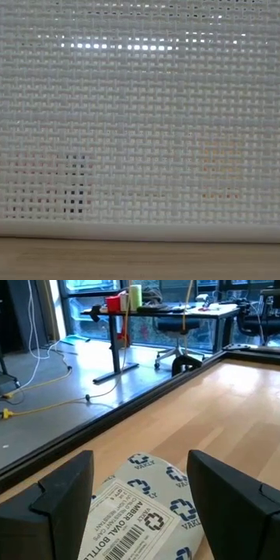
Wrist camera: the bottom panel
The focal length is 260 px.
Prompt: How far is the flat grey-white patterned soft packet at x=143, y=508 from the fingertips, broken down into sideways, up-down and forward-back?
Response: 1.4 centimetres to the right, 11.1 centimetres down, 10.8 centimetres forward

